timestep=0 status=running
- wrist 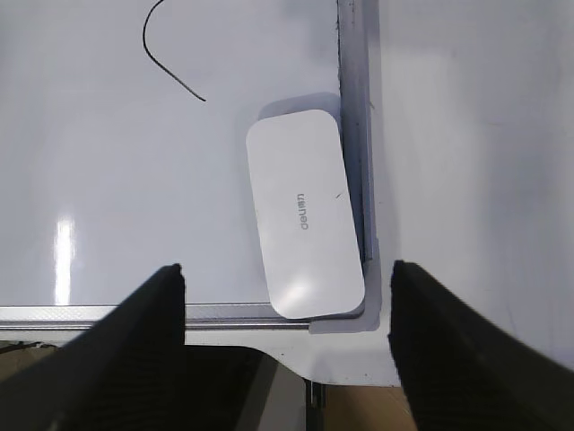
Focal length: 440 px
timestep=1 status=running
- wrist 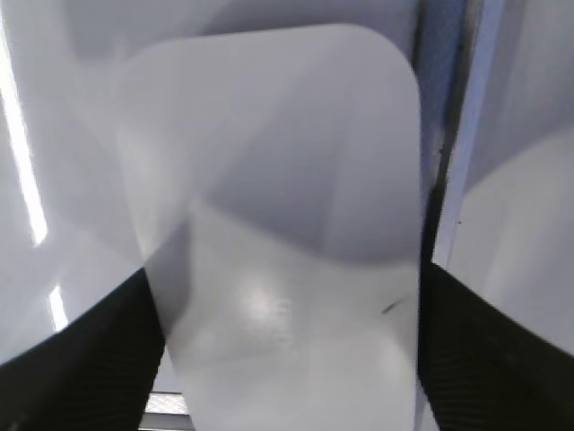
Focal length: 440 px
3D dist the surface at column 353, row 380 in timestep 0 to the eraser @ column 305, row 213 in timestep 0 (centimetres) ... 13
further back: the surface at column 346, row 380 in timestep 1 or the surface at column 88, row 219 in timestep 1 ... surface at column 88, row 219 in timestep 1
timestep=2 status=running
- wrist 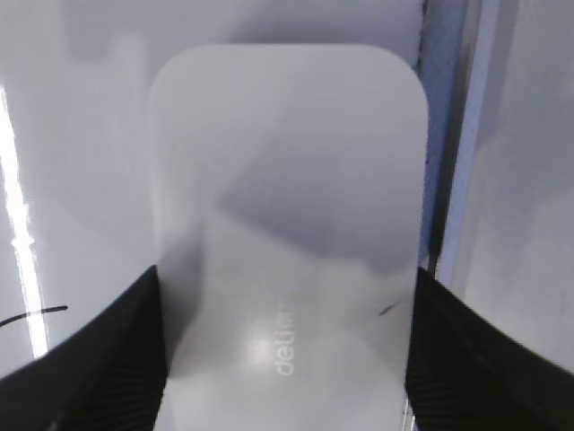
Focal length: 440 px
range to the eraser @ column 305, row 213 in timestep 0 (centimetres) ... 28
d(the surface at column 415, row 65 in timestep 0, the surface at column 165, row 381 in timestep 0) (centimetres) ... 28
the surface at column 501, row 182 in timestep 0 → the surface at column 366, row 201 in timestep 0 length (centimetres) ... 10
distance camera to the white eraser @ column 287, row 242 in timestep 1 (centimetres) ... 10
